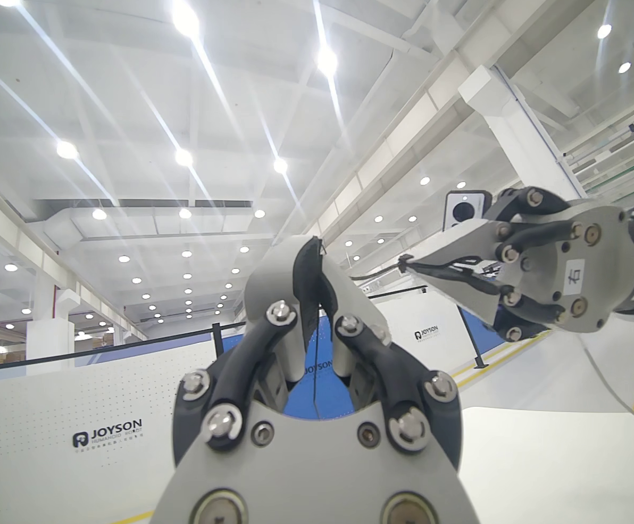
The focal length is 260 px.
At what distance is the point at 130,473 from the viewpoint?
130.6 centimetres

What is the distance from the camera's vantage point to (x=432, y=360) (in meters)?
2.402

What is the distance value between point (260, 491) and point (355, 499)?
19 mm

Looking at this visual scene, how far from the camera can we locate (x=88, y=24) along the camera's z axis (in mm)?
1996

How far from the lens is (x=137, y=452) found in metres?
1.340

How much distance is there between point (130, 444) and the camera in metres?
1.335

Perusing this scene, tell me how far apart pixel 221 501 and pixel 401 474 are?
38mm

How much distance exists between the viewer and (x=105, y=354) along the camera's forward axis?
143.6 cm

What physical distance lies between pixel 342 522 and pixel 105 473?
1.989 meters

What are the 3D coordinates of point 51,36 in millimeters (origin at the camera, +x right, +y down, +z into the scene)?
(-2415, -2039, 1924)

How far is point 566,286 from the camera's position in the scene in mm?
147

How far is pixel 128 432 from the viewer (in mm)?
1350

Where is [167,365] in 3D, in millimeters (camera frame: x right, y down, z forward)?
(-898, 621, 1500)

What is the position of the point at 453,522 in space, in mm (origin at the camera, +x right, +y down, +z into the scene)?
(27, 51, 46)

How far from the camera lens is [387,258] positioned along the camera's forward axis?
22.457 feet
